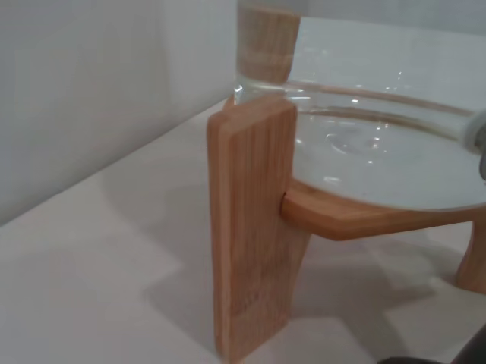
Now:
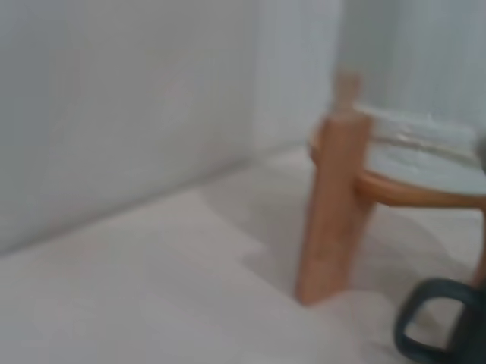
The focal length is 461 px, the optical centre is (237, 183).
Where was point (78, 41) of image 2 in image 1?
out of view
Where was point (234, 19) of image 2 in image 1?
out of view
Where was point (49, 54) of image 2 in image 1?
out of view
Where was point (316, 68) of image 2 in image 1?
out of view
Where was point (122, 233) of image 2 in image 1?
out of view
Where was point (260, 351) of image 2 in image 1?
out of view
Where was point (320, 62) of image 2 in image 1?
out of view
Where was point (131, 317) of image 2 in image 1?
out of view
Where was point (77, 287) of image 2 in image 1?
out of view
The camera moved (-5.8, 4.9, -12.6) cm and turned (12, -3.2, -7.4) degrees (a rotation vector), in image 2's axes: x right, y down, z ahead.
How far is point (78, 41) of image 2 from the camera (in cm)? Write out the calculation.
Match in image 1: out of view, so can't triangulate
Depth ≈ 33.2 cm
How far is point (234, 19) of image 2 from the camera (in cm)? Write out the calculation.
Match in image 1: out of view, so can't triangulate
Depth ≈ 42.8 cm
